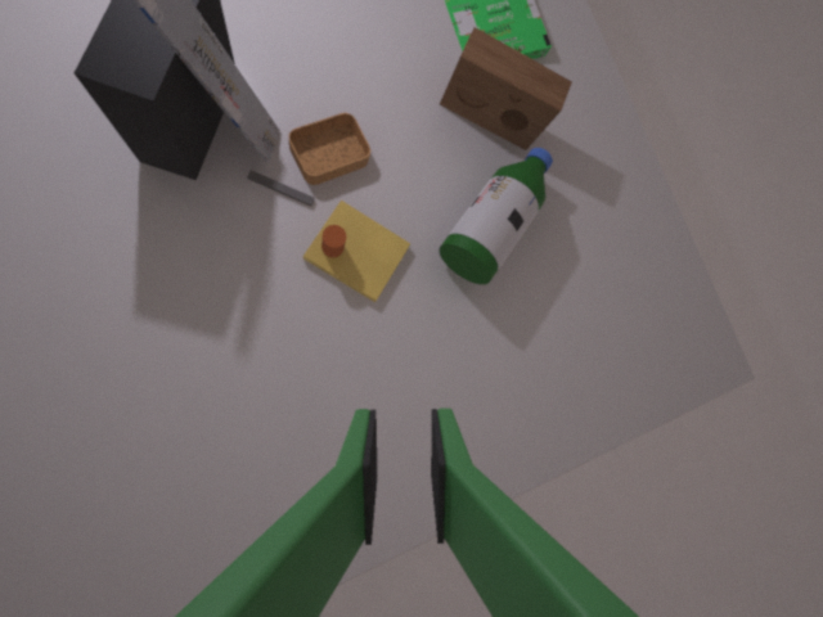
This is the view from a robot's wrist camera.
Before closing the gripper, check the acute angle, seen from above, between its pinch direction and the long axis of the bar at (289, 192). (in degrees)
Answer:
~21 deg
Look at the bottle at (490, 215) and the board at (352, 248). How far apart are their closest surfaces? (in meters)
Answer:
~0.03 meters
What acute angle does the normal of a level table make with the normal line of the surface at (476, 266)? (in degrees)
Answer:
~89 deg
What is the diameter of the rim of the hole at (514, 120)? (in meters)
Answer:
~0.03 meters
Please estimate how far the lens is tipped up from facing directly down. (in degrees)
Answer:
~16 deg
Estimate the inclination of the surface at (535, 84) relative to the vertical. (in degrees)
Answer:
~90 deg
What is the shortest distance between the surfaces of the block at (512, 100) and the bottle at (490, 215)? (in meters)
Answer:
~0.02 meters
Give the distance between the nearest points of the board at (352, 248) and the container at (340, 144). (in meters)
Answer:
~0.03 meters
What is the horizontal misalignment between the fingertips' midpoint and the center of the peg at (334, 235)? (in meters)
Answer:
~0.17 meters
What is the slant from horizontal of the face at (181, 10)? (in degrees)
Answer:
~67 deg
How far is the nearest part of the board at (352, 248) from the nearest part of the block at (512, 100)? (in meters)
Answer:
~0.18 meters
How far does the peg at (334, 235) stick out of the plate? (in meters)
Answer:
~0.04 meters
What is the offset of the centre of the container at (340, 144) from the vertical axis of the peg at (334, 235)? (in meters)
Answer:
~0.11 meters
